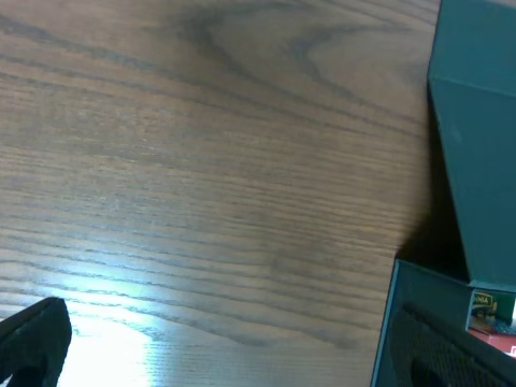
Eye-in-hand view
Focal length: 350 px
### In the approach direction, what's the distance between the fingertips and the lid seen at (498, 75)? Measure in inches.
10.4

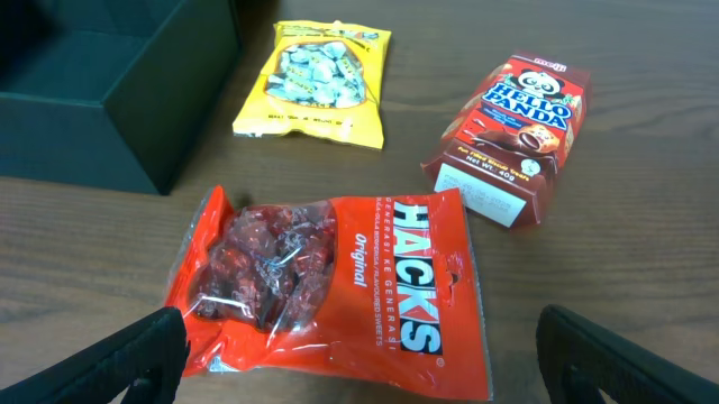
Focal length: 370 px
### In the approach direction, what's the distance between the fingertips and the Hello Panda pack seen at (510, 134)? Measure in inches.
6.2

